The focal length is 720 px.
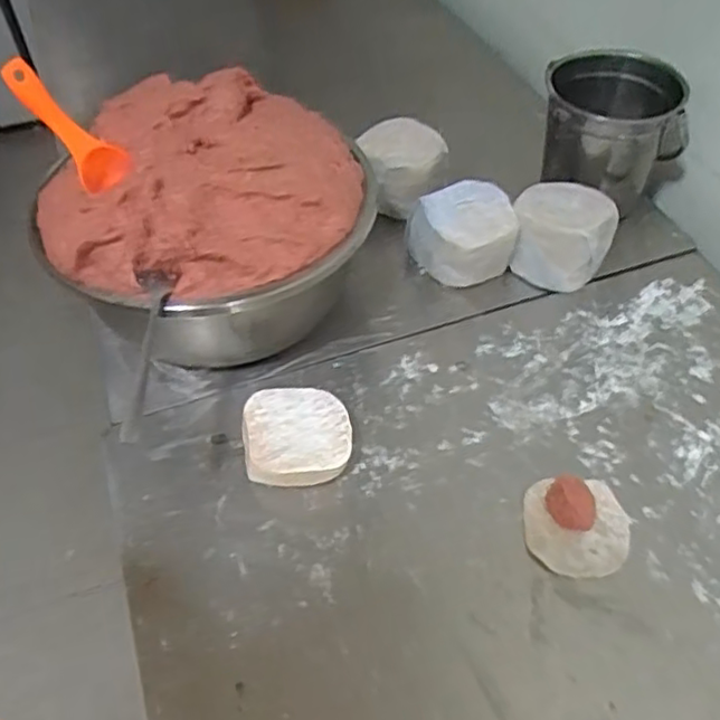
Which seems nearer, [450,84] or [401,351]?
[401,351]

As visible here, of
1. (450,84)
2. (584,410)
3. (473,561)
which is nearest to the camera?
(473,561)

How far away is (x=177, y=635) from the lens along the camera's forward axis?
50.0cm

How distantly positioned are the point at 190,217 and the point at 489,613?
35.5cm

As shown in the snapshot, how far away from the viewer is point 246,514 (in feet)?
1.84

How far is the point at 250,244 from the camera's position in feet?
1.79

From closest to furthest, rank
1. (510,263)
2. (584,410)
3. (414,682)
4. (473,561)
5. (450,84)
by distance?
(414,682)
(473,561)
(584,410)
(510,263)
(450,84)

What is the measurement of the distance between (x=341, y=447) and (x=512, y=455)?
5.65 inches

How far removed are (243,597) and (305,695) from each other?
0.08 meters

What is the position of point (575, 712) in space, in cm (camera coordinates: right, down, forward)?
(13.9, 22.7, 46.7)

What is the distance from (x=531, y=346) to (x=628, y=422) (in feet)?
0.35

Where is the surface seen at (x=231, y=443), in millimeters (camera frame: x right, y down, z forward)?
(-106, 69, 600)

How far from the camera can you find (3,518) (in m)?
1.58

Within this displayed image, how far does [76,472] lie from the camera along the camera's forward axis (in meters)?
1.53

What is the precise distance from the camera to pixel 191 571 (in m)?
0.53

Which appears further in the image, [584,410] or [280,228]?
[584,410]

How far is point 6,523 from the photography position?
1573 millimetres

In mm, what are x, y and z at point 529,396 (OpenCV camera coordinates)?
(148, 32, 630)

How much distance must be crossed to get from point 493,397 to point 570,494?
0.11m

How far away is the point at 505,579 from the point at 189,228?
343 millimetres

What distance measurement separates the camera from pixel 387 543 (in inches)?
21.30

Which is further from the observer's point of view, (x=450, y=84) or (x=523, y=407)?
(x=450, y=84)

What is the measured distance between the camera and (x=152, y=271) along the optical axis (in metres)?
0.54
